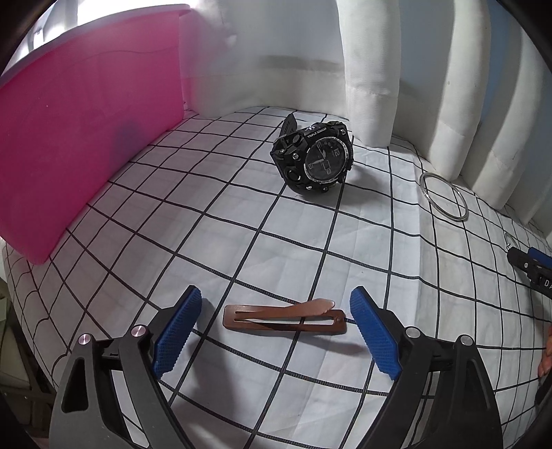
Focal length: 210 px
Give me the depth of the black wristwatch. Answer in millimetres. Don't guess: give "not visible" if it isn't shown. 148 mm
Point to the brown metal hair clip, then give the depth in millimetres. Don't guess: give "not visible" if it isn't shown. (285, 318), 110 mm
